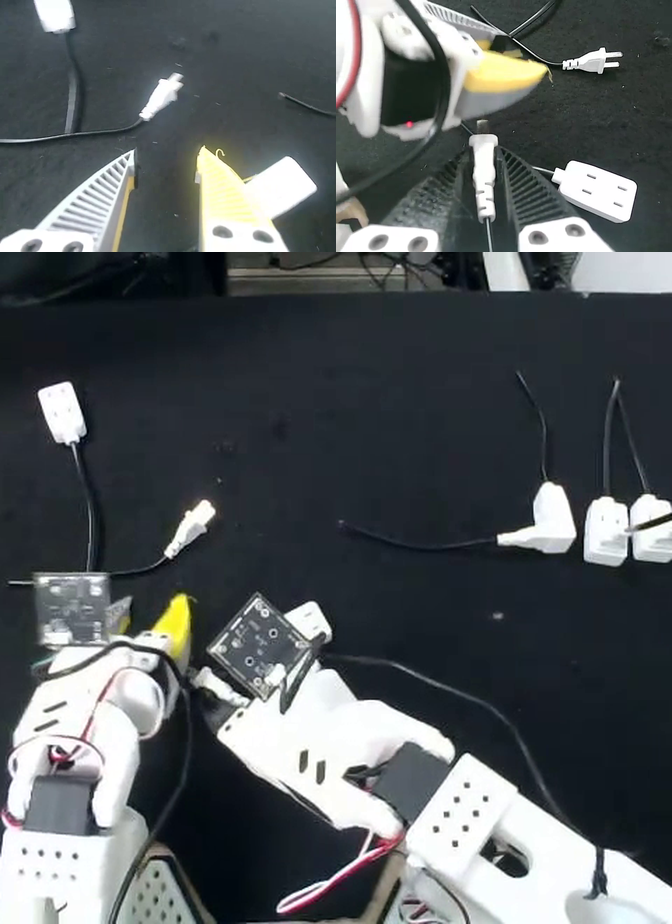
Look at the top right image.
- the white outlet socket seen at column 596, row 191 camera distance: 6.6 inches.
